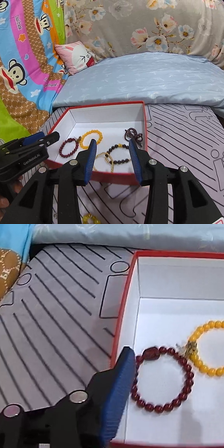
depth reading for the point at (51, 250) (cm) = 36.1
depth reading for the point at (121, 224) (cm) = 32.0
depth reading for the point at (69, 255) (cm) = 34.4
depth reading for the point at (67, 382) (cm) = 21.8
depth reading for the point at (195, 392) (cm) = 19.4
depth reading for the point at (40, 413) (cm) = 8.7
